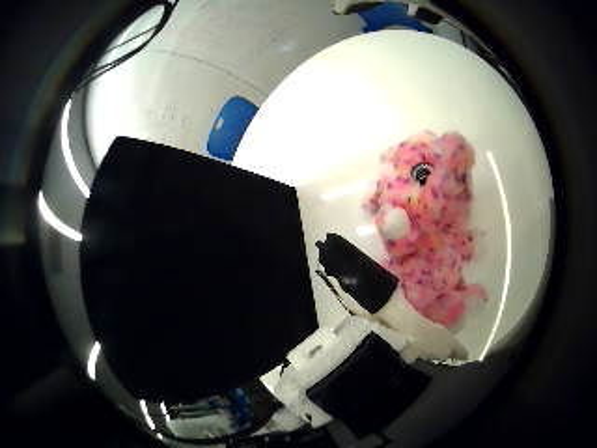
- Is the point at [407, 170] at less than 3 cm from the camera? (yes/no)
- No
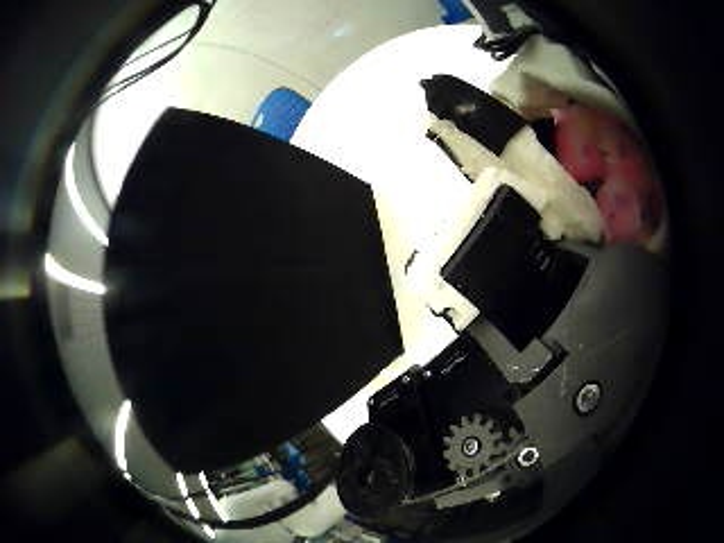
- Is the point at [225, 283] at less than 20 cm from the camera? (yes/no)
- Yes
